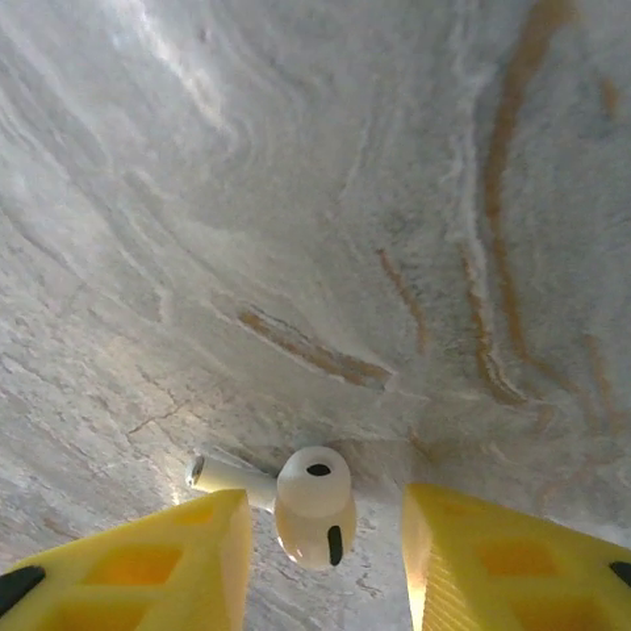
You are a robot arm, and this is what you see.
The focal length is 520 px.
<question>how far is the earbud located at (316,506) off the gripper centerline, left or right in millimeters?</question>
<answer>left: 2 mm</answer>
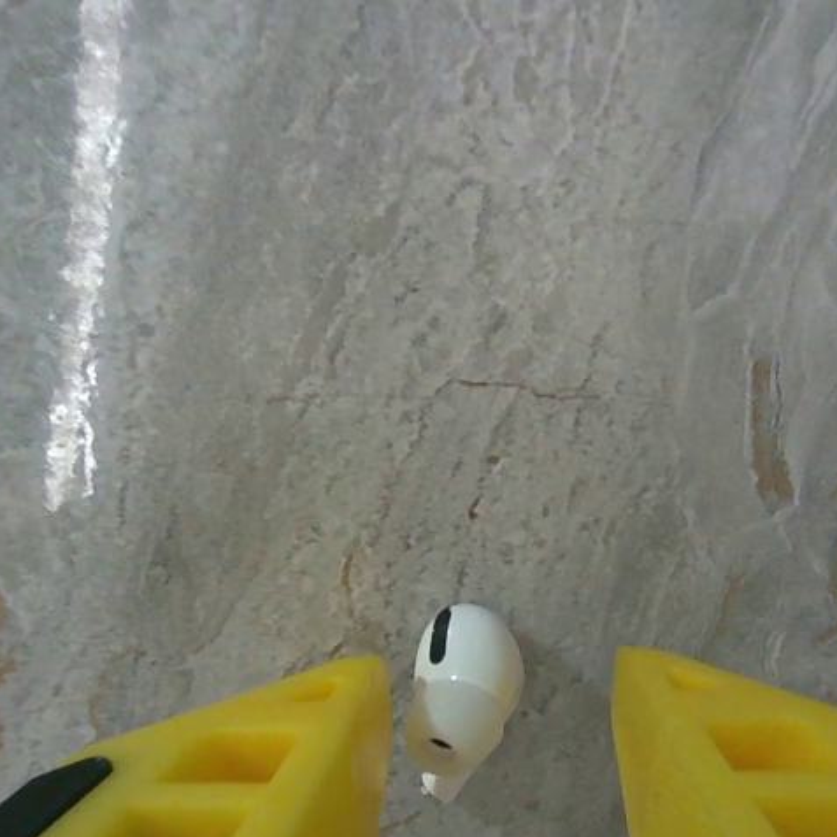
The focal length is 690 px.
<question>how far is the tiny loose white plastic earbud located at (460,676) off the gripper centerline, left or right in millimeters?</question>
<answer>left: 6 mm</answer>
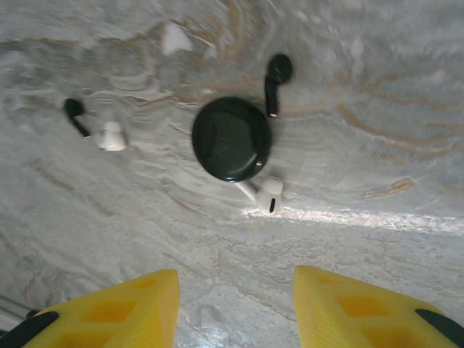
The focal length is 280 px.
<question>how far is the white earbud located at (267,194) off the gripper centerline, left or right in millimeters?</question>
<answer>right: 18 mm</answer>
